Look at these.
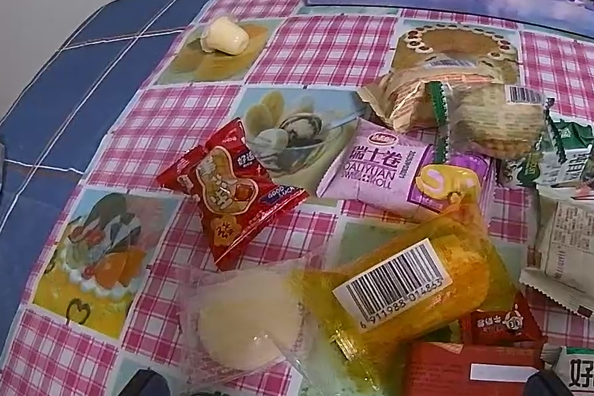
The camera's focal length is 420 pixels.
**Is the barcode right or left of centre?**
right

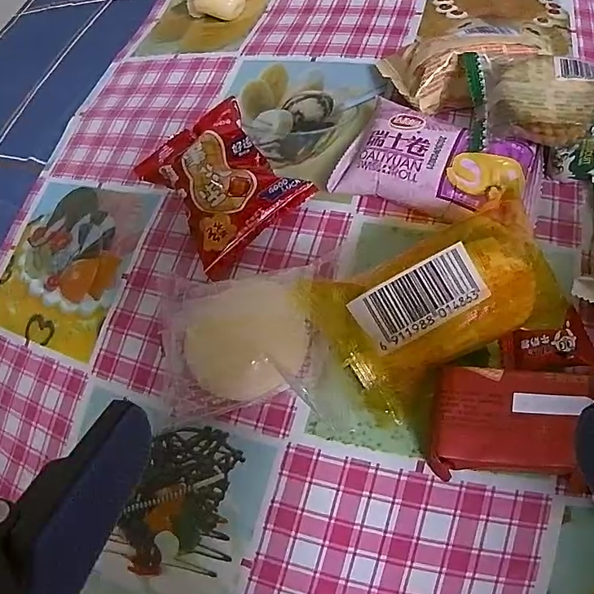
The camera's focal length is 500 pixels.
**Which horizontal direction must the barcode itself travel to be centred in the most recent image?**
left

